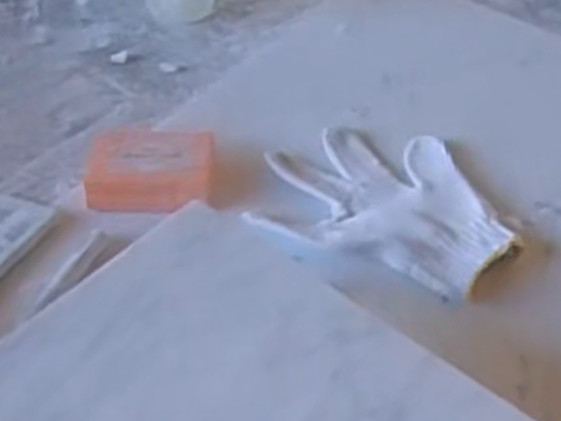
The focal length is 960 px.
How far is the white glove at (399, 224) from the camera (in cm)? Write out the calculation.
Endpoints: (265, 155), (518, 246)
Real span ≈ 19.5 cm
Span in the image = √((518 - 265)² + (246 - 155)²) = 269 px
Distance from the camera = focal length × real span / span in the image = 960 × 19.5 / 269 = 69.6 cm
